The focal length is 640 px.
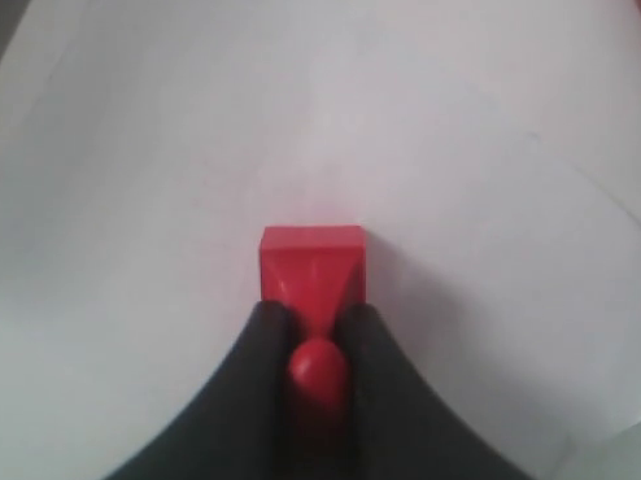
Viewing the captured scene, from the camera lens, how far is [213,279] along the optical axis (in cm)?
14.0

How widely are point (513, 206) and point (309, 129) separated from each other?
0.149 ft

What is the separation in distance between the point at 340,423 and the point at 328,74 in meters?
0.07

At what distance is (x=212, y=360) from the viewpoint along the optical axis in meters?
0.15

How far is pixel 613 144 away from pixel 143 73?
0.10m

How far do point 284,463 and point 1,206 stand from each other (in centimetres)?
8.2

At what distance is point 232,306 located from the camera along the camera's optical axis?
0.465 feet

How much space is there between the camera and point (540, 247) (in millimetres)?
136

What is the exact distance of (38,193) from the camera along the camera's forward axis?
0.443 ft

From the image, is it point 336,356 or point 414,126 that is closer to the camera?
point 336,356

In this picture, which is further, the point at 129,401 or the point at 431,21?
the point at 129,401

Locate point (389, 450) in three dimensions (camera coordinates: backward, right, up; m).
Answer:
(-0.076, 0.008, -0.025)

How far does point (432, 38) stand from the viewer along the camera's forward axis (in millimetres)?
125

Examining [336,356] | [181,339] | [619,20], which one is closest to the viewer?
[336,356]

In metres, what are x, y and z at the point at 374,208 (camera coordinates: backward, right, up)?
(-0.135, 0.011, 0.007)

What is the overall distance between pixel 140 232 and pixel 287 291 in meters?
0.04

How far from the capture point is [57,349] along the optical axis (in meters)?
0.15

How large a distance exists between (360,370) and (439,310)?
49 millimetres

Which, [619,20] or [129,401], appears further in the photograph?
[129,401]

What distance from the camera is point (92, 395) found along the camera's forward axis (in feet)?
0.49

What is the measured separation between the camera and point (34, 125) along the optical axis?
13.1 centimetres

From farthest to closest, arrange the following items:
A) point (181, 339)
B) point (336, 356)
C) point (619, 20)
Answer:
point (181, 339)
point (619, 20)
point (336, 356)

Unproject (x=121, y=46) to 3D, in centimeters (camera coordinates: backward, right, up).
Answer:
(-12.6, -4.0, 3.9)
